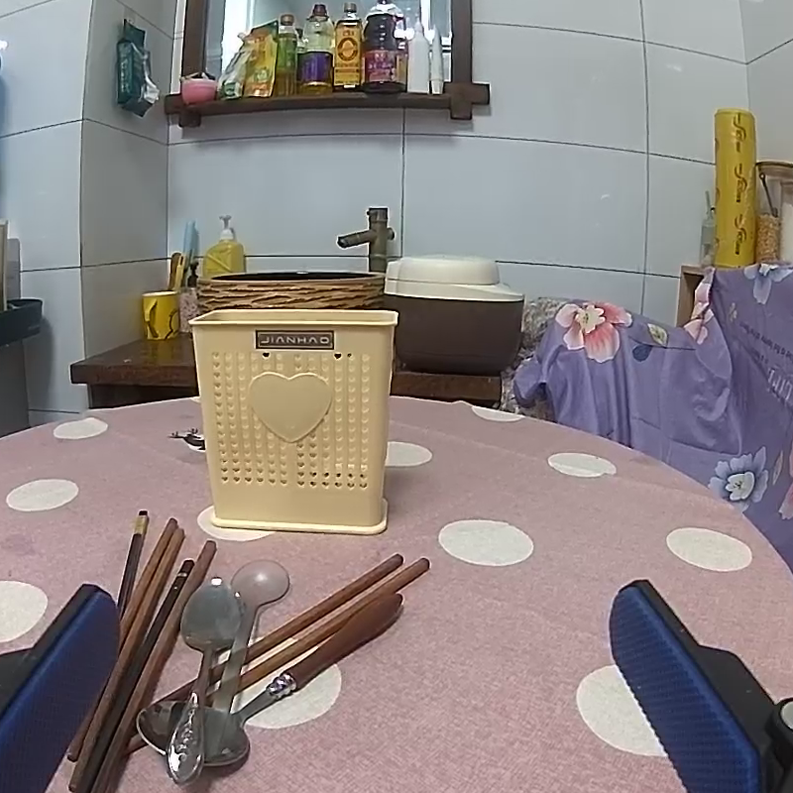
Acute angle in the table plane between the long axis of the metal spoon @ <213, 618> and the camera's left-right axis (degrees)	86
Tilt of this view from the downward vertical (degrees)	76
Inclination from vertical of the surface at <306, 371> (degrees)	1
